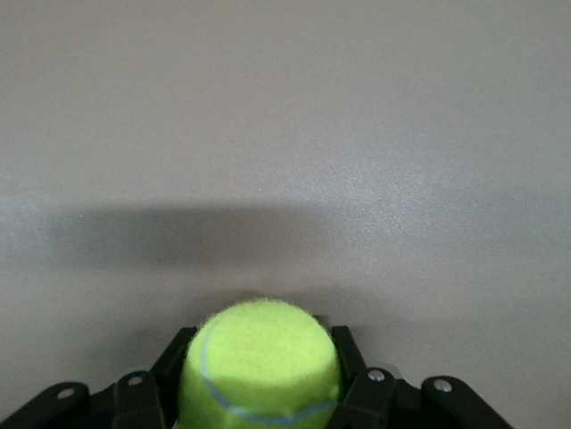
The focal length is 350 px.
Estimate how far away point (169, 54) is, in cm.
17.0
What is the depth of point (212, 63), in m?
0.170
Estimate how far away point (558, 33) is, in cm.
17.3
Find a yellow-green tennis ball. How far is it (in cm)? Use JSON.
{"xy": [260, 370], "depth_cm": 11.4}
